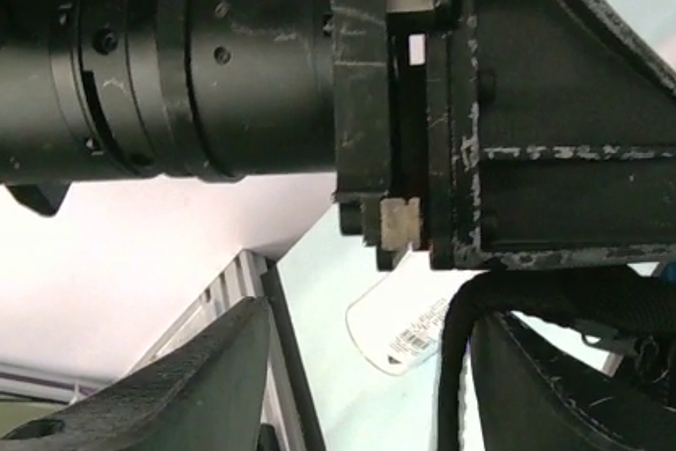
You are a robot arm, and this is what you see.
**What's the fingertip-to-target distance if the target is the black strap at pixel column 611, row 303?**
Distance is 5.8 centimetres.

